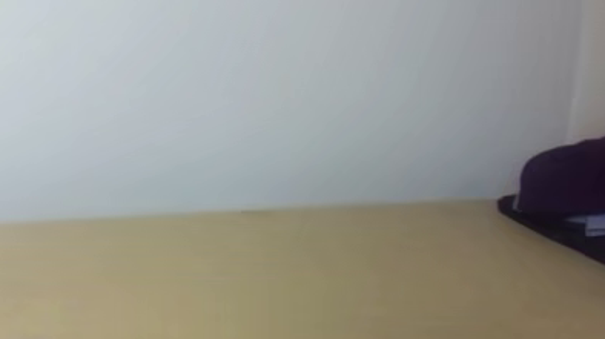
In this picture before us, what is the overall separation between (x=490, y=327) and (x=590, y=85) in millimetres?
1017

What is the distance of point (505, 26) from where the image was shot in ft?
3.186

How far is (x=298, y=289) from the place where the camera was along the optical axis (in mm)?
447

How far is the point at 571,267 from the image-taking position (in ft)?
1.998

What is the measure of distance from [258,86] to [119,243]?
33.1 cm

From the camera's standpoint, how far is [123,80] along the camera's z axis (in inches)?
24.91

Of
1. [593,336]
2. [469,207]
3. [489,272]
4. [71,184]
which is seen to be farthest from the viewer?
[469,207]

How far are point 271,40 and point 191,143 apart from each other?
0.595ft

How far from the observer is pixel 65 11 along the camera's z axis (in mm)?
574

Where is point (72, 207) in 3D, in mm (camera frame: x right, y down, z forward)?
(-293, 46, 634)

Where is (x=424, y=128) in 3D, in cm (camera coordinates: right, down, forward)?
(21.5, -7.4, 91.1)

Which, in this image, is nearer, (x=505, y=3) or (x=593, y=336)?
(x=593, y=336)

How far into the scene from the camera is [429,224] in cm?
68.2

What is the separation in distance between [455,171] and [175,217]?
0.599m

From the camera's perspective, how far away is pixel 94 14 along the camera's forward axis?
0.592m

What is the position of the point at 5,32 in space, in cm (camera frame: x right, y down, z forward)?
(-34.1, -17.2, 54.2)

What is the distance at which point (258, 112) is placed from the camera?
74.0 cm

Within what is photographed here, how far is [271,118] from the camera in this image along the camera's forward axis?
0.753 meters

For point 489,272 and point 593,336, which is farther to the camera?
point 489,272

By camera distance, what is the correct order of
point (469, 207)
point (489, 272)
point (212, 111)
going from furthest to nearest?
1. point (469, 207)
2. point (212, 111)
3. point (489, 272)

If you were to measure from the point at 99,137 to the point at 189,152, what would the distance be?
12.6 cm

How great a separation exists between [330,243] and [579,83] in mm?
941

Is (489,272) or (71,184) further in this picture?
(71,184)
